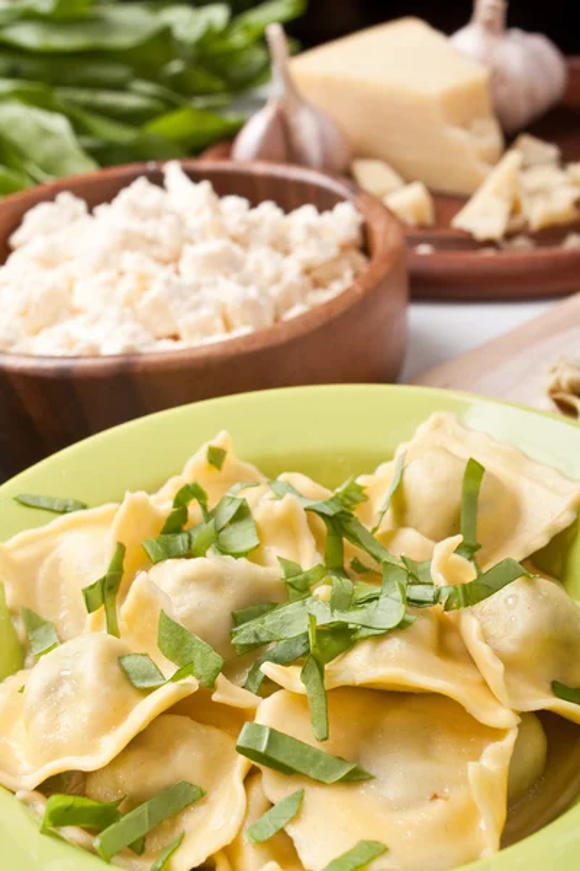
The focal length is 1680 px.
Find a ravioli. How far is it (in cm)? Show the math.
Position in the image: (411, 667)
Edge pixels: (266, 664), (515, 716)
Size in pixels = sqrt((515 - 266)^2 + (716 - 664)^2) = 254 px
True size ≈ 5.7 cm
Depth = focal length * true size / size in pixels = 1680 * 5.7 / 254 = 37.7 cm
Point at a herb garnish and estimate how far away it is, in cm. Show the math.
Position in the image: (295, 755)
Edge pixels: (238, 738), (371, 778)
Size in pixels = sqrt((371 - 238)^2 + (778 - 738)^2) = 139 px
True size ≈ 3.0 cm
Depth = focal length * true size / size in pixels = 1680 * 3.0 / 139 = 36.3 cm
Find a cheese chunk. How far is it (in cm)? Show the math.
Position in the image: (408, 102)
Edge pixels: (315, 48), (498, 158)
Size in pixels = sqrt((498 - 315)^2 + (158 - 48)^2) = 214 px
True size ≈ 8.6 cm
Depth = focal length * true size / size in pixels = 1680 * 8.6 / 214 = 67.5 cm
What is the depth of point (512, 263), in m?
0.582
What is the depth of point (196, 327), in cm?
48.5
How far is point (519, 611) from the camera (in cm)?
38.3
